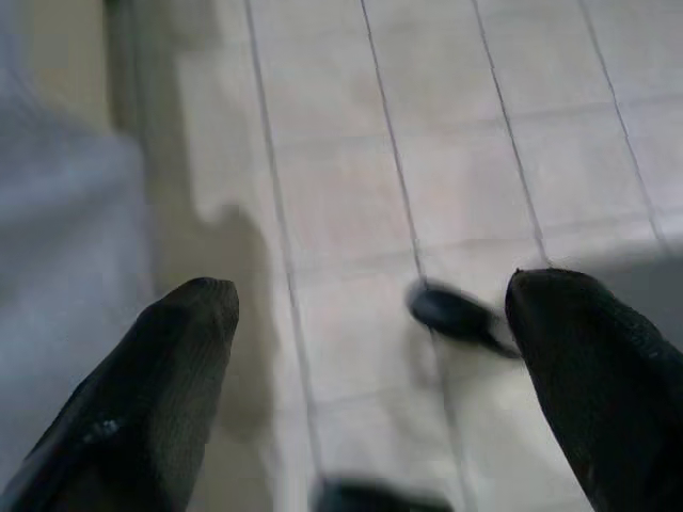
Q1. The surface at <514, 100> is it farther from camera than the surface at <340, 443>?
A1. yes

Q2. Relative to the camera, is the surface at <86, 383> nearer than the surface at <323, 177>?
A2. yes

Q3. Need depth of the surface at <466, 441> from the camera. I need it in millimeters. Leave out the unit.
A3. 578

